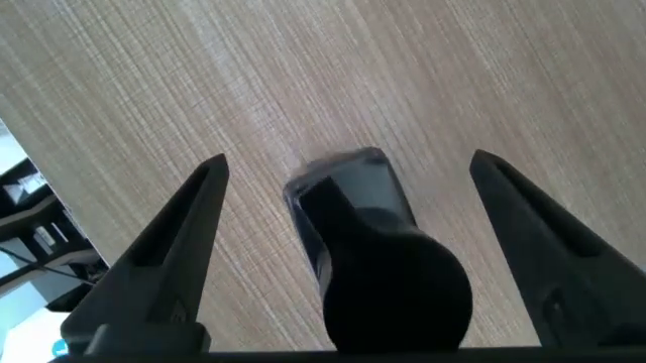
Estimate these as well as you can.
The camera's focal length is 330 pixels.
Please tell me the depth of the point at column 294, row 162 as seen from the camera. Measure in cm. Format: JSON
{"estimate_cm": 19.7}
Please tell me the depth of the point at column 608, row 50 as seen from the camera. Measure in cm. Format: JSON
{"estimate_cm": 20.9}
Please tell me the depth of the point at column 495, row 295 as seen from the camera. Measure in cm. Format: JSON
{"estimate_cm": 20.6}
